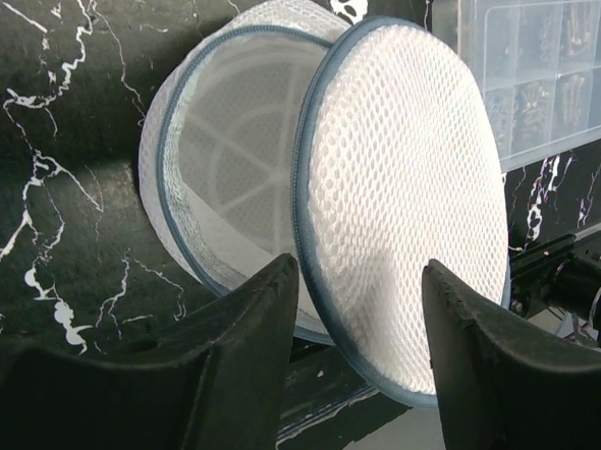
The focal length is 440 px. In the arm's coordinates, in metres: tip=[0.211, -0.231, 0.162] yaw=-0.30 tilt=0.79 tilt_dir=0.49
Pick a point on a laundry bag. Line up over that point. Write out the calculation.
Laundry bag: at (320, 156)
Going straight down, the gripper lands at: (357, 263)
Offset right in the picture ≈ -0.012 m
Offset up in the picture ≈ 0.038 m
Picture right, in the arm's axes = (cos(yaw), sin(yaw)) = (cos(-0.30), sin(-0.30)) = (0.955, -0.296)
Picture up, in the arm's axes = (-sin(yaw), cos(yaw)) = (0.296, 0.955)
Move = offset right × picture right + offset up × picture up = -0.012 × (0.955, -0.296) + 0.038 × (0.296, 0.955) = (0.000, 0.040) m
Goal = tip + move = (0.211, -0.231) + (0.000, 0.040) = (0.211, -0.191) m
Length of the move = √(0.000² + 0.040²) = 0.040 m
Lined up to begin with (within 0.02 m)? 0.040 ≥ 0.02, so no
